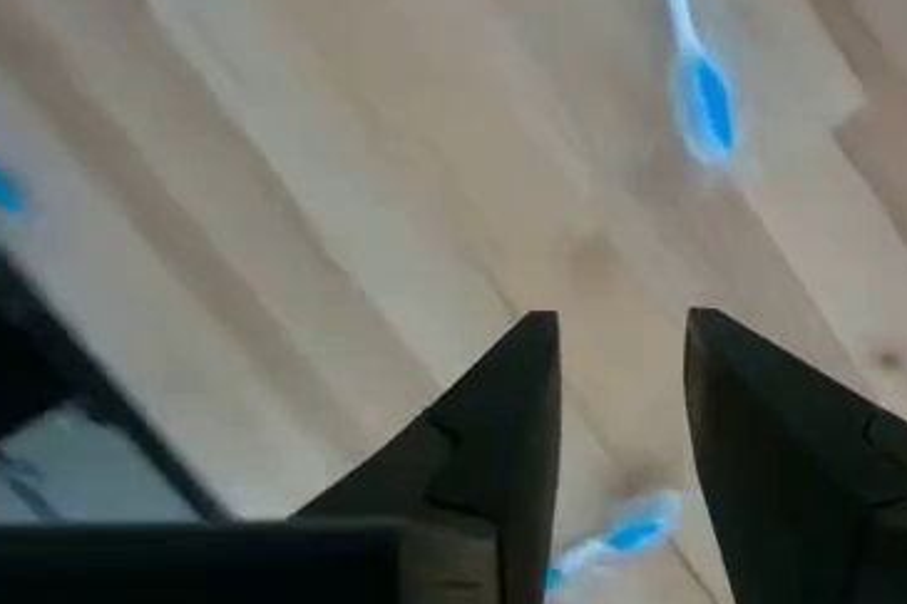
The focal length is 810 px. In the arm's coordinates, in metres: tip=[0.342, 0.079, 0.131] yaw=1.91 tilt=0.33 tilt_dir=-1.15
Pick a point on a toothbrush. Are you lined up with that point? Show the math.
Toothbrush: at (699, 85)
Going straight down, the gripper lands at: (754, 108)
Error right in the picture ~ -0.016 m
Error up in the picture ~ 0.006 m
Picture right, in the arm's axes = (cos(yaw), sin(yaw)) = (cos(1.91), sin(1.91)) = (-0.333, 0.943)
Picture up, in the arm's axes = (-sin(yaw), cos(yaw)) = (-0.943, -0.333)
Move = error right * picture right + error up * picture up = -0.016 * (-0.333, 0.943) + 0.006 * (-0.943, -0.333) = (0.000, -0.017) m
Target = tip + move = (0.342, 0.079) + (0.000, -0.017) = (0.342, 0.062) m
Length of the move = sqrt(0.000**2 + (-0.017)**2) = 0.017 m
Lined up (within 0.02 m)? 0.017 < 0.02, so yes
